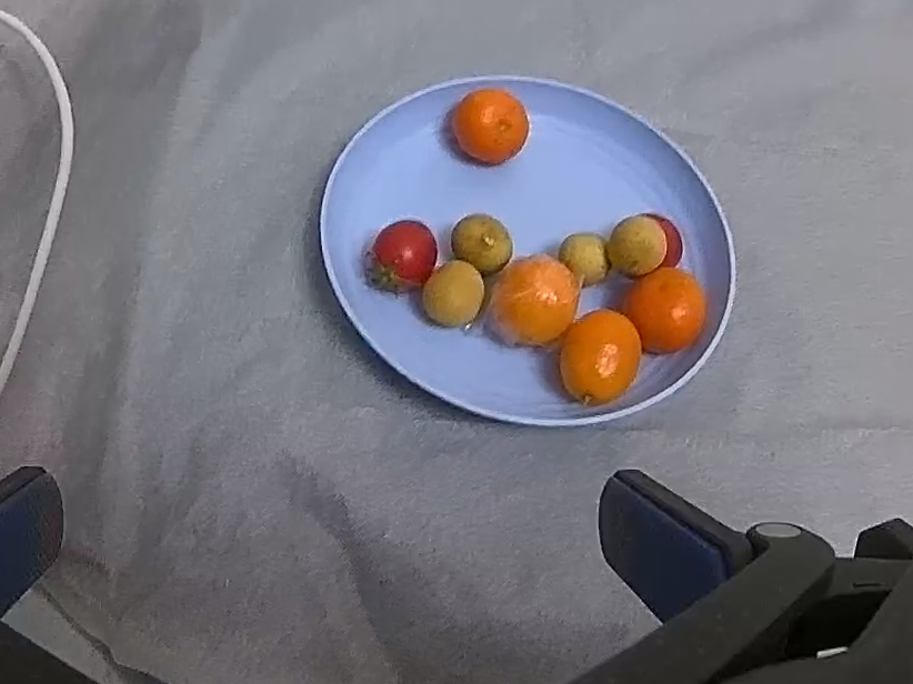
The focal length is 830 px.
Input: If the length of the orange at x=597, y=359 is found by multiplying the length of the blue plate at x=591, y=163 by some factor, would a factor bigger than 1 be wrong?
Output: Yes.
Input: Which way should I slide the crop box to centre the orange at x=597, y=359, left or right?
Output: Right.
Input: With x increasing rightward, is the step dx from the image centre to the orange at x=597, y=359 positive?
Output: Yes.
